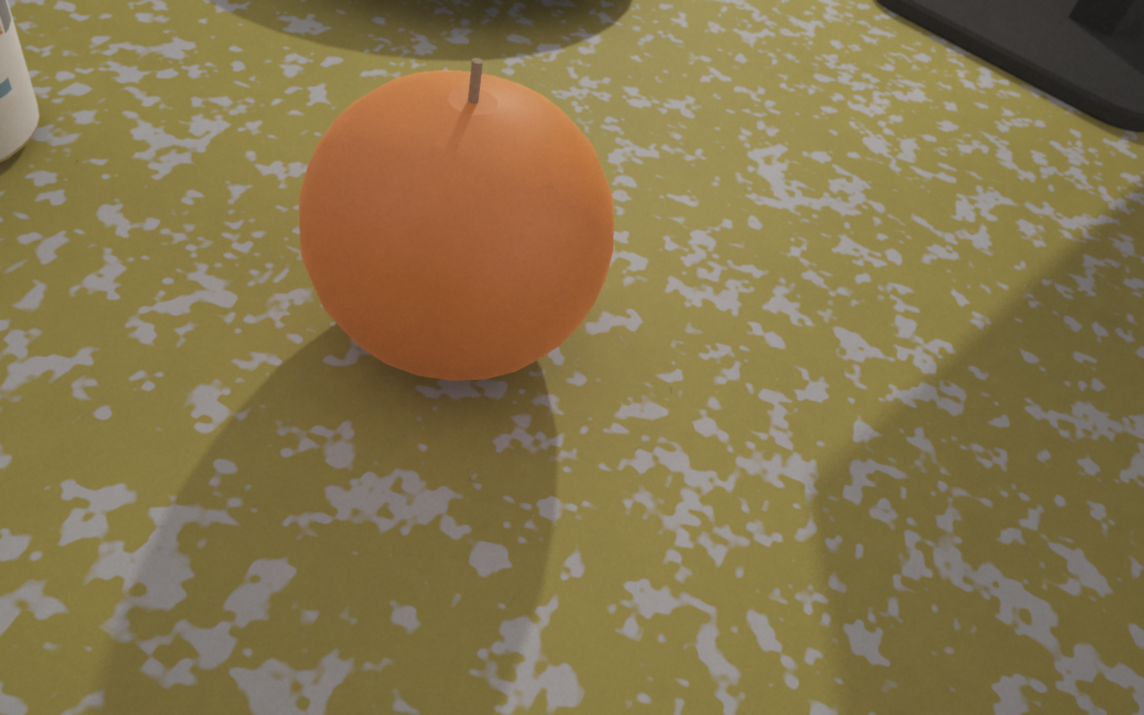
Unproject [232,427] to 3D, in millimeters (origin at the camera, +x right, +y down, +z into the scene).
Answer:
(-85, 18, 223)

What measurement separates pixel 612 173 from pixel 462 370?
13.9cm

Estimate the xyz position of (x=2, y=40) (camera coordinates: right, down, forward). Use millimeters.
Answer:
(-164, -91, 256)

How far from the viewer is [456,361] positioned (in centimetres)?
21.3

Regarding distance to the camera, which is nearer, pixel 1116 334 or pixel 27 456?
pixel 27 456

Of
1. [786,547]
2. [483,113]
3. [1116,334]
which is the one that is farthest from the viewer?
[1116,334]

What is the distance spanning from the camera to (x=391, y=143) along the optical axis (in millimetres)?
198

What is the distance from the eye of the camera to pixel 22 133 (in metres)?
0.27

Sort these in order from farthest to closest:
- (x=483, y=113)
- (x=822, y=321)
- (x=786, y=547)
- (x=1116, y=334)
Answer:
(x=1116, y=334) > (x=822, y=321) > (x=786, y=547) > (x=483, y=113)

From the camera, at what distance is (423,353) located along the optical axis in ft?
0.69

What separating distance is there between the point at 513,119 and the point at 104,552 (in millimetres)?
133

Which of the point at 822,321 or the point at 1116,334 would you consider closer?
the point at 822,321

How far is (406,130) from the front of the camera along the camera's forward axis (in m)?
0.20

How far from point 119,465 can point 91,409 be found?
19mm

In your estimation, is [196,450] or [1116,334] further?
[1116,334]

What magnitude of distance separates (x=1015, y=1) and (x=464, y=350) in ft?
1.46

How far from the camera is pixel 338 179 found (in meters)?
0.20

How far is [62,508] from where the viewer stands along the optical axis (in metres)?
0.20

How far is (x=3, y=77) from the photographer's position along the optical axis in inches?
10.22

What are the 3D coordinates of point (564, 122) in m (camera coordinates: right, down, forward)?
(-0.002, -0.057, 0.218)

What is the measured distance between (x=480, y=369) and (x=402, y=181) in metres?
0.05

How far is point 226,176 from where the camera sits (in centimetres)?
28.9

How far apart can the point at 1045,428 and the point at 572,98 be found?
0.696ft
